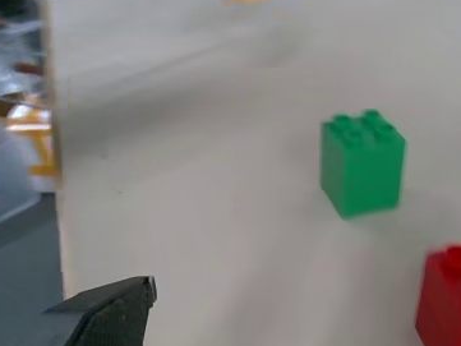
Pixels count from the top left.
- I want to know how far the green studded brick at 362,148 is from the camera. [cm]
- Roughly 22.9 centimeters.
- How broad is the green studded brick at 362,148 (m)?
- Roughly 0.041 meters.
